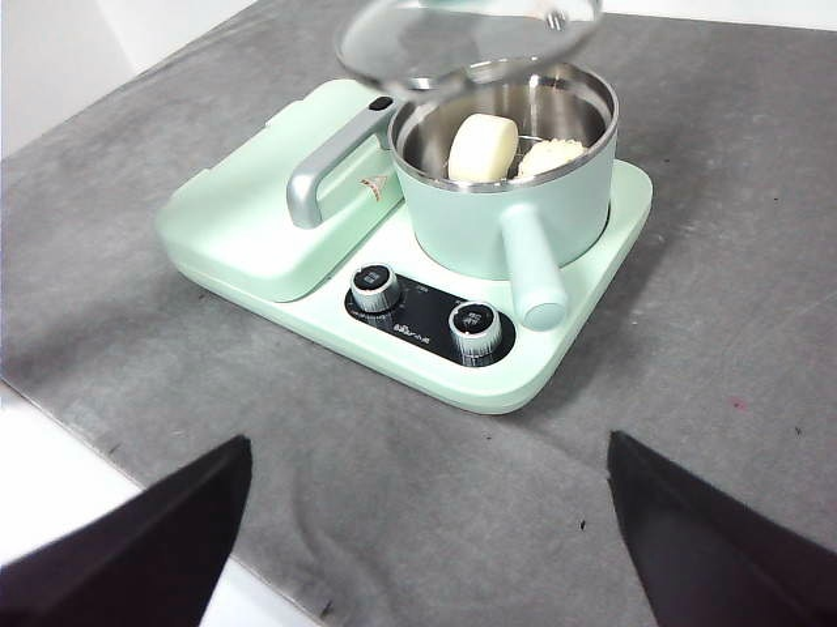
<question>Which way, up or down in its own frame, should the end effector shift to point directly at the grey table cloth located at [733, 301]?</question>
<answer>down</answer>
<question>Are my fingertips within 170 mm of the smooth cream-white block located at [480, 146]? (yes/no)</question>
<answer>no</answer>
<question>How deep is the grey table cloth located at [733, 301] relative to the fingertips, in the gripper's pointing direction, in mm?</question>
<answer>about 310 mm</answer>
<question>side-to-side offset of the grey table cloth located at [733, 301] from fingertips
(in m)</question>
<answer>0.226 m to the right</answer>
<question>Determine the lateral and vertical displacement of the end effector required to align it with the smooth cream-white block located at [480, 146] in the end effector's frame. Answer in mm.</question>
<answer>37 mm to the right, 29 mm up</answer>
